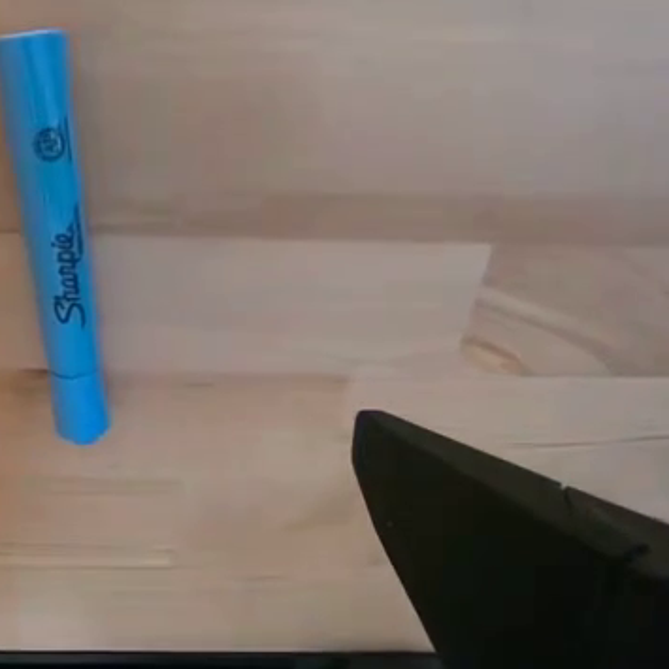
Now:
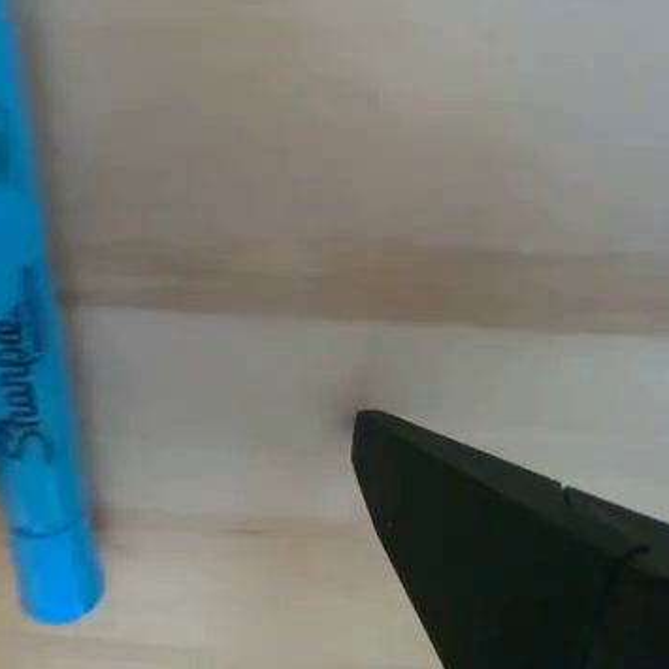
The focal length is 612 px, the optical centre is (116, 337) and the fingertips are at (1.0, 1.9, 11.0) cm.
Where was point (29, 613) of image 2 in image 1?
[61, 433]
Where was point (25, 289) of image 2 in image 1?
[75, 217]
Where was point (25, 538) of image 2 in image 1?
[62, 378]
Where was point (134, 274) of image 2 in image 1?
[135, 214]
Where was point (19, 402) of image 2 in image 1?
[69, 285]
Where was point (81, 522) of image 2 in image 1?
[98, 373]
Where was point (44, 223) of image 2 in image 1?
[83, 185]
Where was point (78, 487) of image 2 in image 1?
[97, 349]
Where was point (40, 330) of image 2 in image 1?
[82, 243]
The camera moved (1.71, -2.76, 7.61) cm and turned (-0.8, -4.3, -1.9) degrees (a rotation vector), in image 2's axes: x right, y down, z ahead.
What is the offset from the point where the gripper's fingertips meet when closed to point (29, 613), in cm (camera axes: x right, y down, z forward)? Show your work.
Match in image 1: (61, 433)
Lens distortion: small
With the camera's turn undone = (61, 433) rotated by (0.8, 4.3, 1.9) degrees = (104, 423)
Shift in y = 423 − 613 = -190 px
Pixels from centre = 423 − 337 = 86 px
Depth = (focal length × move down − pixels from centre × move ahead) / shift = (612 × (-2.76) − 86 × 7.61) / (-190) = (-1689.12 − 654.46) / (-190) = -2343.58 / (-190) = 12.3 cm
Right of the camera = (x − centre x) × depth / focal length = (29 − 116) × 12.3 / 612 = -1.7 cm
Down from the camera = (y − centre y) × depth / focal length = (613 − 337) × 12.3 / 612 = 5.5 cm
From the fingertips = (right, down, depth) − fingertips = (-1.7, 5.5, 12.3) − (1.0, 1.9, 11.0) = (-2.7, 3.6, 1.3) cm
Would closing now pinch that exact spot? no
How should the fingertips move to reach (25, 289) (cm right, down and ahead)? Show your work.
Match in image 1: (75, 217)
Lens distortion: small
With the camera's turn undone = (75, 217) rotated by (0.8, 4.3, 1.9) degrees = (125, 208)
Shift in x = 125 − 25 = 100 px
Pixels from centre = 125 − 116 = 9 px
Depth = (focal length × move right − pixels from centre × move ahead) / shift = (612 × 1.71 − 9 × 7.61) / 100 = (1046.52 − 68.49) / 100 = 978.03 / 100 = 9.8 cm
Right of the camera = (x − centre x) × depth / focal length = (25 − 116) × 9.8 / 612 = -1.5 cm
Down from the camera = (y − centre y) × depth / focal length = (289 − 337) × 9.8 / 612 = -0.8 cm
From the fingertips = (right, down, depth) − fingertips = (-1.5, -0.8, 9.8) − (1.0, 1.9, 11.0) = (-2.5, -2.7, -1.2) cm
Would closing now pinch that exact spot? no
